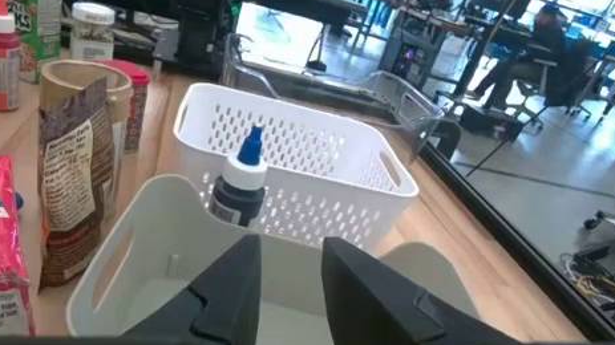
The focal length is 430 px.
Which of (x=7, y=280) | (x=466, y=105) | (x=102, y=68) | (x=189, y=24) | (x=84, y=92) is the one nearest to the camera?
(x=7, y=280)

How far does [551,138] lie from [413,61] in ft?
5.39

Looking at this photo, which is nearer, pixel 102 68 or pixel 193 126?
pixel 102 68

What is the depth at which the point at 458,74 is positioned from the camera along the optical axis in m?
4.71

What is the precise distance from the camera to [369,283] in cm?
7.8

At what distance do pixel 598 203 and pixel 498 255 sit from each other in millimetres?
3689

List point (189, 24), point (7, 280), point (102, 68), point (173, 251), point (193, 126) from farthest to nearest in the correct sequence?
point (189, 24)
point (193, 126)
point (102, 68)
point (173, 251)
point (7, 280)

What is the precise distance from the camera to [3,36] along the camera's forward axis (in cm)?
38.0

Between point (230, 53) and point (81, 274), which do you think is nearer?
point (81, 274)

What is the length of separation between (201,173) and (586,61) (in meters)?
4.95

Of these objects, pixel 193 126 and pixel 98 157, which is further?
pixel 193 126

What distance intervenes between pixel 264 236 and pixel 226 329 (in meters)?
0.21

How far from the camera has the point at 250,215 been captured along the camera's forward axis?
288mm

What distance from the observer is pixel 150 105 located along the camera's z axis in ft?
1.77

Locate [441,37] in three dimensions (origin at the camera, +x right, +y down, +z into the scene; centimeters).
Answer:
(140.7, -143.3, 477.0)

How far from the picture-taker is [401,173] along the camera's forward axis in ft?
1.23

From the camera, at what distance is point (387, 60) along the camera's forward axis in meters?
5.01

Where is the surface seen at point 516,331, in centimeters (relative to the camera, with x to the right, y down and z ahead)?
(17.3, 13.3, 37.9)

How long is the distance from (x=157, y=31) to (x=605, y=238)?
3.09 m

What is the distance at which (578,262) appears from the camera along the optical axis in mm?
2510

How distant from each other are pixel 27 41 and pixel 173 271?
38.3 cm

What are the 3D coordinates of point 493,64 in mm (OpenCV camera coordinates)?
(1789, -1052, 4410)

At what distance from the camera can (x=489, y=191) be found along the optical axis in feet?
10.32
